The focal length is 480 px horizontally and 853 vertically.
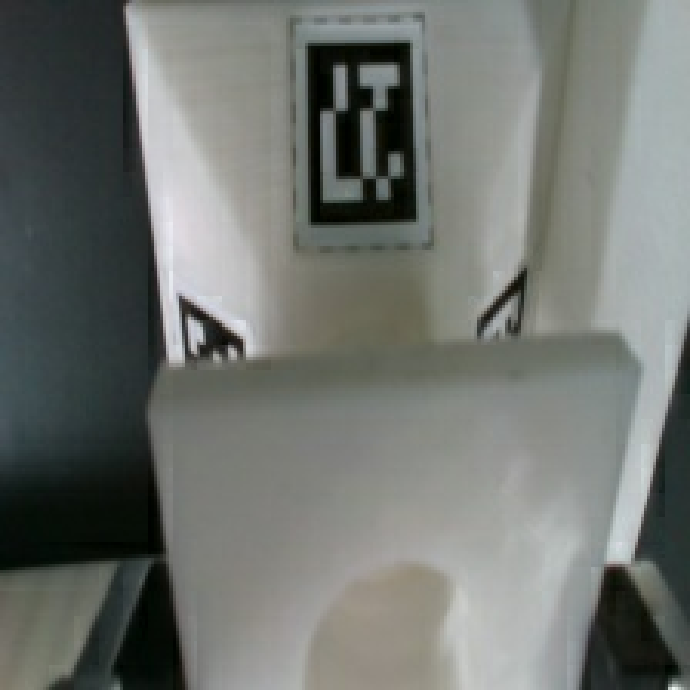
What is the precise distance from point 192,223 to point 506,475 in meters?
0.064

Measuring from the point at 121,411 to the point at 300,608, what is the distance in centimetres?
7.7

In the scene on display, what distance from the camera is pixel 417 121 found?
3.62 inches

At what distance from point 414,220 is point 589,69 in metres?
0.036

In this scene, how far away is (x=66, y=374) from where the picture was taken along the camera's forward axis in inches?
4.76

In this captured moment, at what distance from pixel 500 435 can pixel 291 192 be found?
0.152ft

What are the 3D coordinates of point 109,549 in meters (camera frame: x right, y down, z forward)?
(-0.067, 0.033, 0.137)

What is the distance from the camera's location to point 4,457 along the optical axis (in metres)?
0.126

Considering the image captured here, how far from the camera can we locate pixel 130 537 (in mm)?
137

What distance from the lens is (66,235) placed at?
11.1 cm

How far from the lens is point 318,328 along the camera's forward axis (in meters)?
0.090

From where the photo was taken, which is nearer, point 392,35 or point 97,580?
point 392,35

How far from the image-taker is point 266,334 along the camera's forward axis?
9.2 cm

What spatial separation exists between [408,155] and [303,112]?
0.79 inches

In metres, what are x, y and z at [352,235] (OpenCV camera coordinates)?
(0.001, -0.011, 0.089)

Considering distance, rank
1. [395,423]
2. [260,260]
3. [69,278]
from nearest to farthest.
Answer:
[395,423] < [260,260] < [69,278]

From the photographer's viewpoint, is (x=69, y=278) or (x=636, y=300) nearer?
(x=636, y=300)

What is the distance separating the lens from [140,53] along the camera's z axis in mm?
91

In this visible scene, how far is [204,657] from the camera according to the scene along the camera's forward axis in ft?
0.234

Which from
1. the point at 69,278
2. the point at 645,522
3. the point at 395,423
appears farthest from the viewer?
the point at 645,522

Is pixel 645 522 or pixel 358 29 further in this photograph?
pixel 645 522

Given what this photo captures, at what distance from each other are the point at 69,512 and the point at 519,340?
0.123 metres

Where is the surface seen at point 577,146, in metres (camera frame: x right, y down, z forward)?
(0.044, -0.021, 0.095)
